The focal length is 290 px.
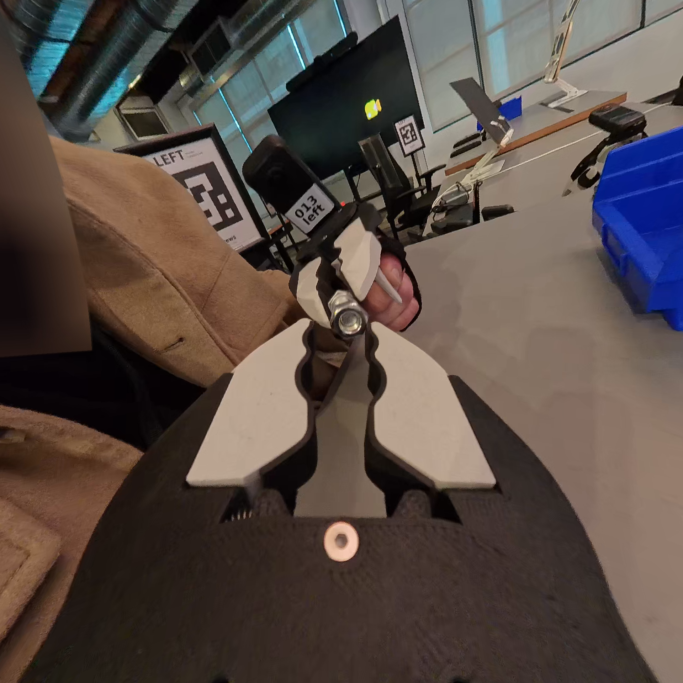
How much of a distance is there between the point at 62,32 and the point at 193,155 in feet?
11.087

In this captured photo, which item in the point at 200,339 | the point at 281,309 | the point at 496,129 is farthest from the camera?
the point at 496,129

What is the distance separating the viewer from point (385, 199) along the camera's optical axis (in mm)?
1878

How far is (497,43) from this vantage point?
3.530 m

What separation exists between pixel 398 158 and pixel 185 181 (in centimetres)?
430.0

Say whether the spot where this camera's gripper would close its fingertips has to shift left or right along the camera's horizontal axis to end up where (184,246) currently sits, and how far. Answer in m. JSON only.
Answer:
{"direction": "left", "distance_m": 0.150}

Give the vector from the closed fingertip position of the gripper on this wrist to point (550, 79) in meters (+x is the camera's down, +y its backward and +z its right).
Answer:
(-1.477, -1.477, 1.184)

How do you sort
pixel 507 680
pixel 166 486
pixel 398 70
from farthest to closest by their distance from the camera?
pixel 398 70 > pixel 166 486 > pixel 507 680

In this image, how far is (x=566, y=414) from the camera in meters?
0.211

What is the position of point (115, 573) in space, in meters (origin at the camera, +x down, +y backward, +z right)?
(0.040, -0.049, -0.039)

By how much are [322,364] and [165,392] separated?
181mm

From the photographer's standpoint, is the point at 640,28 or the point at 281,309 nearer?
the point at 281,309

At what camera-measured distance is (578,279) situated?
1.058ft

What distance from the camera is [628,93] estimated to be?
10.957ft

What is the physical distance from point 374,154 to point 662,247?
1.755 meters

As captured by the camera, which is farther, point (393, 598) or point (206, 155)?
point (206, 155)

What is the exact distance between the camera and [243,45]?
147.13 inches

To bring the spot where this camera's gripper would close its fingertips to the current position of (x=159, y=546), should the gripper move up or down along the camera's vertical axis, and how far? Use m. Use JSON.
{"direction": "down", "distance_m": 0.045}

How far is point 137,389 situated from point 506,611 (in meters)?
0.236

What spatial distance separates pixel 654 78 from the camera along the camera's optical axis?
3.224 meters

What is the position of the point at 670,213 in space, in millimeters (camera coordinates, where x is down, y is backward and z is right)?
(-142, -317, 364)

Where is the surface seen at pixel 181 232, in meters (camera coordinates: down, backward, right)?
(-0.107, -0.280, -0.157)

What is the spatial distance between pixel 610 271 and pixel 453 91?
5059 mm

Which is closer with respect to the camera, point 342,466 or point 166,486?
point 166,486

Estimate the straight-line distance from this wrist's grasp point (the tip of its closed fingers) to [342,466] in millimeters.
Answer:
164

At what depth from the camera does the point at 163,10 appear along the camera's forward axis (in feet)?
8.515

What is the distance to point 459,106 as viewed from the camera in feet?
13.053
